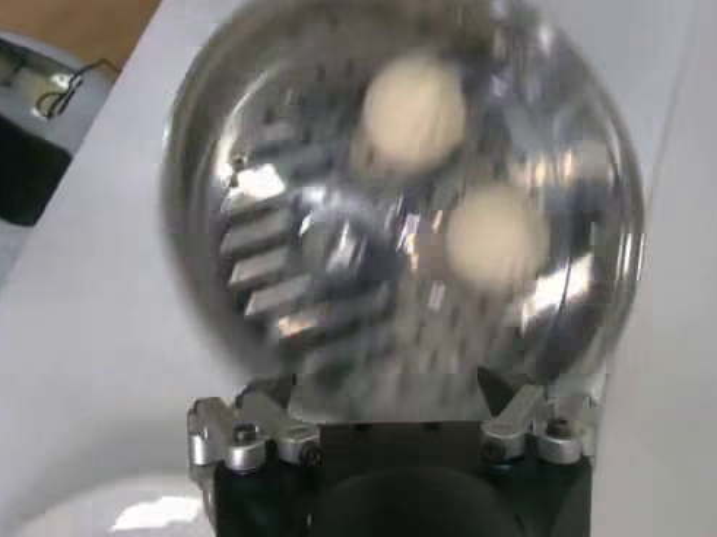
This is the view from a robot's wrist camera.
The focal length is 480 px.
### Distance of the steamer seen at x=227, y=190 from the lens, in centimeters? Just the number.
33.5

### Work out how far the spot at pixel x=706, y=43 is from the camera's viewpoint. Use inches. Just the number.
23.9

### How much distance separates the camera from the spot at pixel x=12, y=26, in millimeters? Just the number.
1146

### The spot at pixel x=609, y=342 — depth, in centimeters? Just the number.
27.9

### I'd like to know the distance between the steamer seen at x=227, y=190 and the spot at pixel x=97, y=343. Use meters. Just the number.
0.217

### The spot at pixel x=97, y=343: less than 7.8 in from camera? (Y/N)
N

